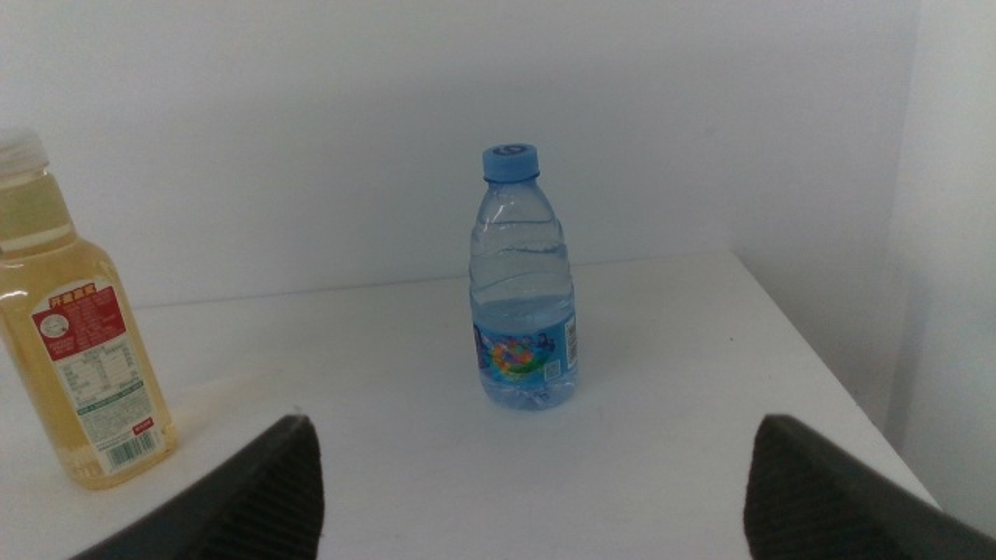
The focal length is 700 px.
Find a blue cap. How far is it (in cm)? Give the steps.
Location: (509, 157)
Endpoints: (484, 166), (537, 160)
Size in the image = sqrt((537 - 484)**2 + (166 - 160)**2) = 53 px
Physical size ~ 3.0 cm
Depth = focal length * physical size / size in the image = 700 * 3.0 / 53 = 39.6 cm
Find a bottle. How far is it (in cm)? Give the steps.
Location: (520, 266)
Endpoints: (512, 145), (529, 408)
Size in the image = sqrt((529 - 512)**2 + (408 - 145)**2) = 264 px
Physical size ~ 16.3 cm
Depth = focal length * physical size / size in the image = 700 * 16.3 / 264 = 43.2 cm
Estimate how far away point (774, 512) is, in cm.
10.8
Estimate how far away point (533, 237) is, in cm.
40.7
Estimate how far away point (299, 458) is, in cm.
10.5
